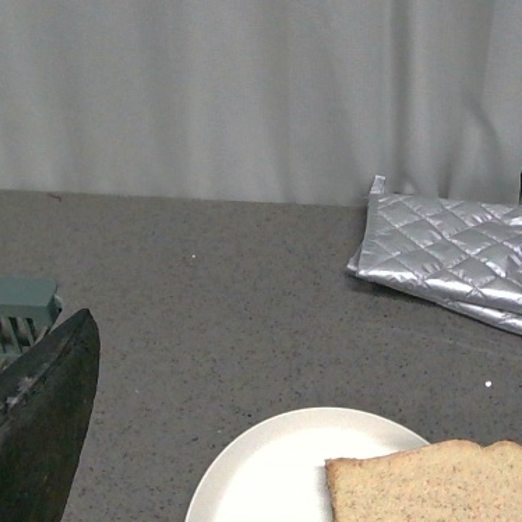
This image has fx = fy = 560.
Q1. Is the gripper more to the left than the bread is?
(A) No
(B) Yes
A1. (B) Yes

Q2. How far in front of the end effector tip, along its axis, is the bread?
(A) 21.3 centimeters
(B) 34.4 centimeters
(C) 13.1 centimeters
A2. (C) 13.1 centimeters

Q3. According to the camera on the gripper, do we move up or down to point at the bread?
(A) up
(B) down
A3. (B) down

